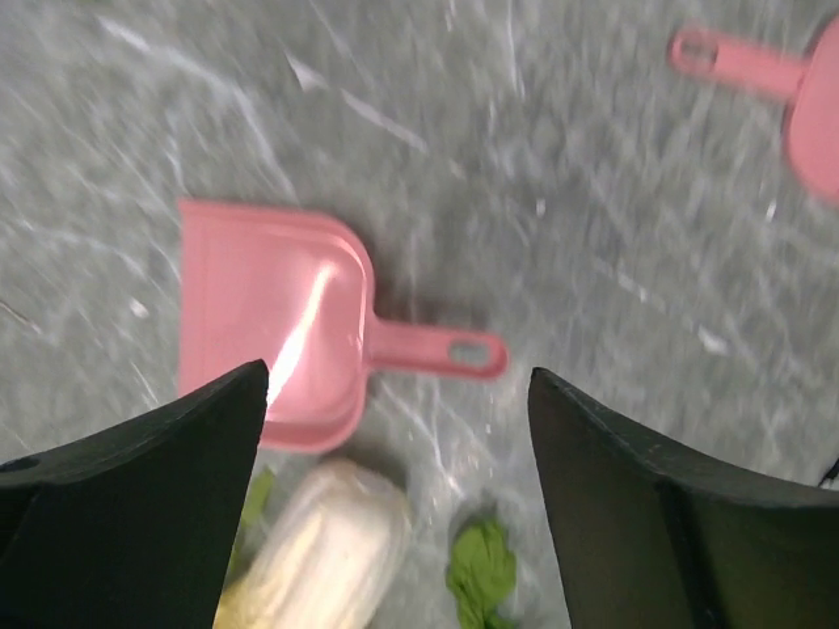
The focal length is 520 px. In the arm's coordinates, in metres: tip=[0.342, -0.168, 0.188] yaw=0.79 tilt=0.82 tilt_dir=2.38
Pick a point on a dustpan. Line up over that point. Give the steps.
Dustpan: at (278, 282)
Spot straight below the gripper: (413, 333)
Offset right in the image ≈ -0.084 m
Offset up in the image ≈ 0.028 m
Image right, in the arm's axes = (cos(yaw), sin(yaw)) = (cos(0.79), sin(0.79)) = (0.704, 0.710)
Image up, in the arm's axes = (-sin(yaw), cos(yaw)) = (-0.710, 0.704)
Move = offset right × image right + offset up × image up = -0.084 × (0.704, 0.710) + 0.028 × (-0.710, 0.704) = (-0.079, -0.040) m
Target = tip + move = (0.342, -0.168) + (-0.079, -0.040) = (0.263, -0.208) m
Length of the move = √((-0.079)² + (-0.040)²) = 0.089 m
Already lined up (within 0.02 m)? 0.089 ≥ 0.02, so no
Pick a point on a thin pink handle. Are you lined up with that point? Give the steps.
Thin pink handle: at (712, 55)
Spot straight below the gripper: (413, 333)
Offset right in the image ≈ 0.175 m
Offset up in the image ≈ 0.165 m
Image right, in the arm's axes = (cos(yaw), sin(yaw)) = (cos(0.79), sin(0.79)) = (0.704, 0.710)
Image up, in the arm's axes = (-sin(yaw), cos(yaw)) = (-0.710, 0.704)
Move = offset right × image right + offset up × image up = 0.175 × (0.704, 0.710) + 0.165 × (-0.710, 0.704) = (0.006, 0.240) m
Target = tip + move = (0.342, -0.168) + (0.006, 0.240) = (0.348, 0.072) m
Length of the move = √(0.006² + 0.240²) = 0.240 m
Lined up (within 0.02 m)? 0.240 ≥ 0.02, so no
